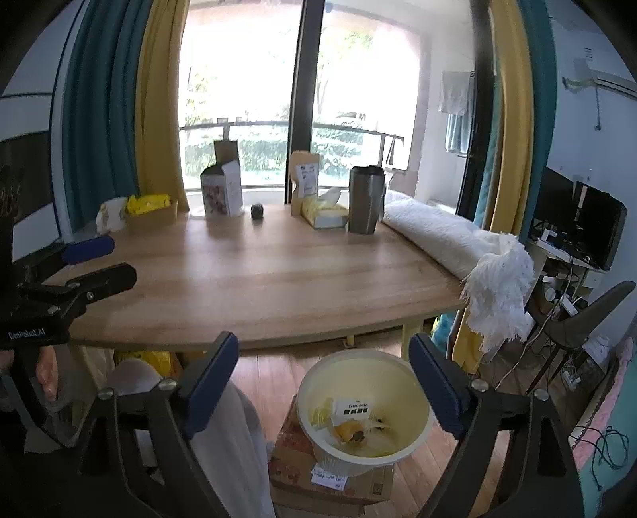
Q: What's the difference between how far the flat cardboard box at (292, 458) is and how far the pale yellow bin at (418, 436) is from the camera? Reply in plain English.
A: Around 152 mm, I think.
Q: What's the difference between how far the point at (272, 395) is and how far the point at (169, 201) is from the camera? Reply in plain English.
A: Around 338 mm, I think.
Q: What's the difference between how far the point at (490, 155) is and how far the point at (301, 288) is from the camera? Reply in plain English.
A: Around 422 mm, I think.
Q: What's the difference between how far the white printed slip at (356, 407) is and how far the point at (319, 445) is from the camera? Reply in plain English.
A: Around 173 mm, I think.
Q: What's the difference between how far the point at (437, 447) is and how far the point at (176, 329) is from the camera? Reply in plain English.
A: Around 434 mm, I think.
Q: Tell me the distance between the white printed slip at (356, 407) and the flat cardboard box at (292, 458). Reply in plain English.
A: It's about 209 mm.
